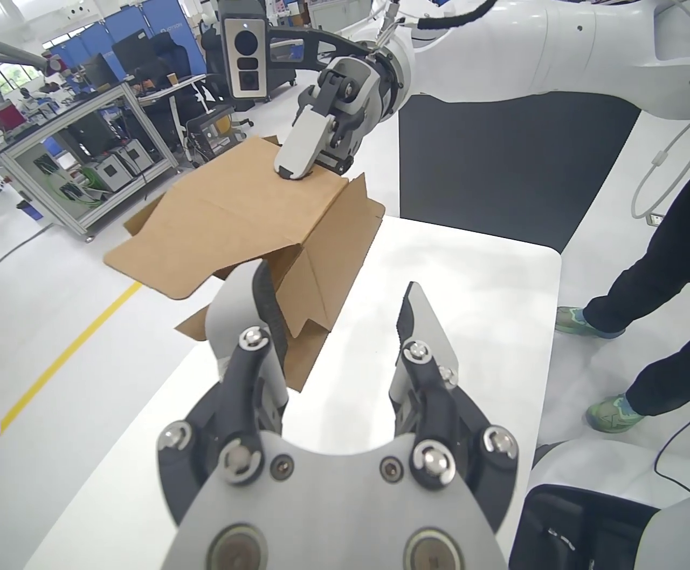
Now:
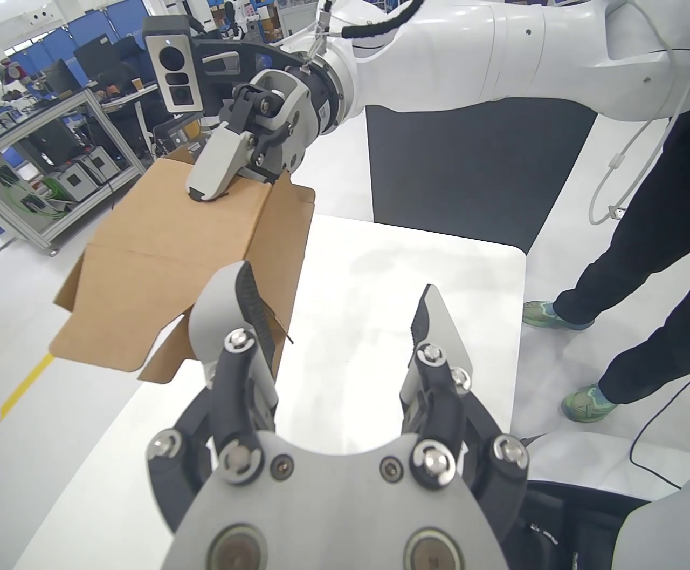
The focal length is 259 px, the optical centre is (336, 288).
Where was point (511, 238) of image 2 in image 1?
[545, 239]
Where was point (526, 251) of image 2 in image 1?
[560, 252]
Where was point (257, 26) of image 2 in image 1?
[288, 21]
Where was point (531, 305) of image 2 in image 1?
[560, 310]
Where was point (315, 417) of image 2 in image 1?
[345, 403]
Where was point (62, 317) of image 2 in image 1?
[97, 300]
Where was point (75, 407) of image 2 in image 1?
[106, 385]
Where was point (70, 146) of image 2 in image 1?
[106, 138]
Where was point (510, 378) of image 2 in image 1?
[541, 378]
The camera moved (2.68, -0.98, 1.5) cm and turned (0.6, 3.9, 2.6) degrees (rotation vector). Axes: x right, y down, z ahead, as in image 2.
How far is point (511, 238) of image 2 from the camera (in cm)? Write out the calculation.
Same point in image 1: (545, 239)
Lens distortion: too large to triangulate
Estimated depth ≈ 111.3 cm
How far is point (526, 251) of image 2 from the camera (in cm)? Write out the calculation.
Same point in image 1: (560, 252)
Lens distortion: too large to triangulate
Estimated depth ≈ 113.9 cm
